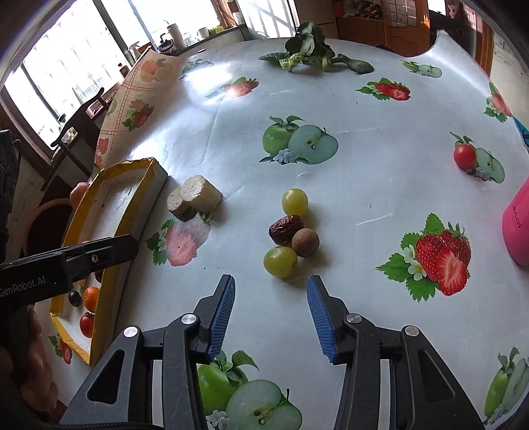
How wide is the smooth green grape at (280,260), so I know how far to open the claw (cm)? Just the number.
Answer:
2.4
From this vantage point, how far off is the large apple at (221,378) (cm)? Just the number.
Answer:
12.5
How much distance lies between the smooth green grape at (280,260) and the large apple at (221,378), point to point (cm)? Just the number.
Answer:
10.7
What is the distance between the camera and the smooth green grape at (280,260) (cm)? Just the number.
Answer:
14.7
